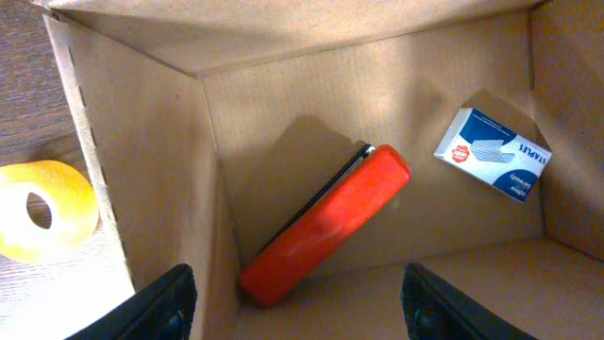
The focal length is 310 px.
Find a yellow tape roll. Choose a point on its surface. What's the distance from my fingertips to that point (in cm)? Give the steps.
Where the fingertips would meet: at (299, 279), depth ≈ 9.5 cm
Yellow tape roll: at (32, 245), depth ≈ 16.8 cm
Ahead = object depth − fingertip depth = 16.8 − 9.5 = 7.3 cm
Right of the fingertips ≈ -14.9 cm
Down from the fingertips ≈ 0.7 cm
Total distance = √(ahead² + right² + down²) = √(7.3² + (-14.9)² + 0.7²) = 16.6 cm
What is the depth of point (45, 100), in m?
0.176
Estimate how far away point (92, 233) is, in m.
0.187
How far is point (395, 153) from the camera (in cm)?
14.0
